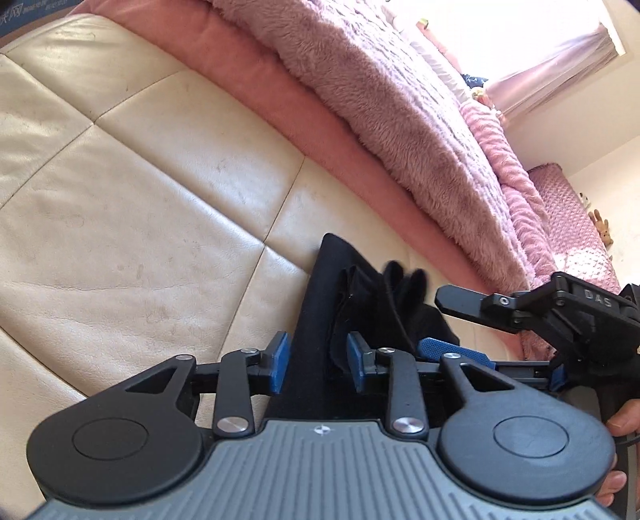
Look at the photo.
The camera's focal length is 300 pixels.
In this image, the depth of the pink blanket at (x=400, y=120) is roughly 391 mm.
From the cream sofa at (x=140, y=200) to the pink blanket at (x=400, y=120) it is 363 mm.
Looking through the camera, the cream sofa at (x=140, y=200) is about 186 mm away.
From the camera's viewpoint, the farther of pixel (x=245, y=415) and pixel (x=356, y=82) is pixel (x=356, y=82).
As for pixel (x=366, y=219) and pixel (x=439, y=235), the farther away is pixel (x=439, y=235).
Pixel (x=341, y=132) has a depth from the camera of 389 mm.
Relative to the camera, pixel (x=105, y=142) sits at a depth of 177 mm.
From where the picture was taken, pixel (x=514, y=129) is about 1722 mm away.
